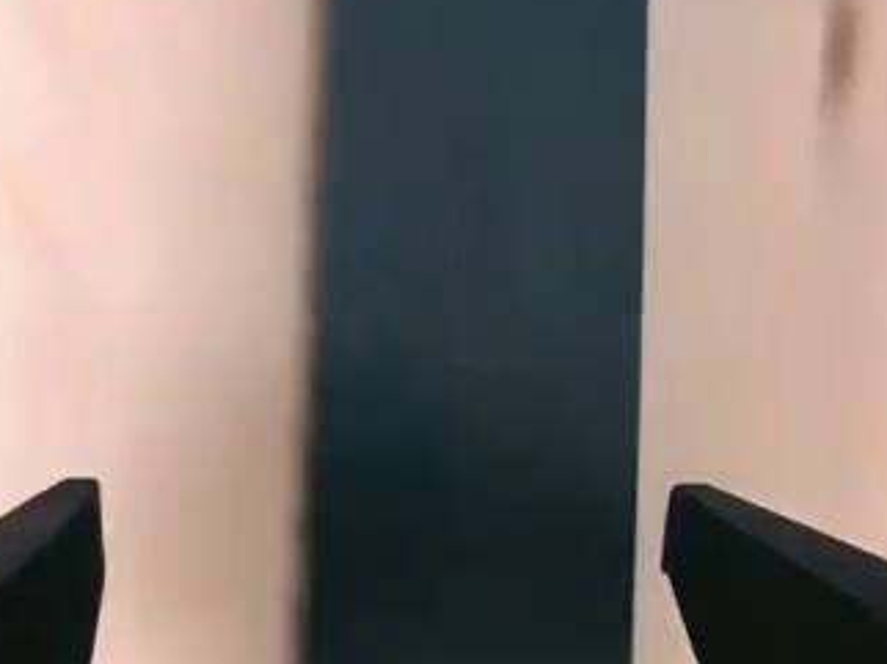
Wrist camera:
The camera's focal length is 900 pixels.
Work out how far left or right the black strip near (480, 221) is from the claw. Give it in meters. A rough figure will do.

Right: 0.02 meters

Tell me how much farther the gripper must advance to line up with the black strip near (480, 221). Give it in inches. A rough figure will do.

Approx. 3 inches

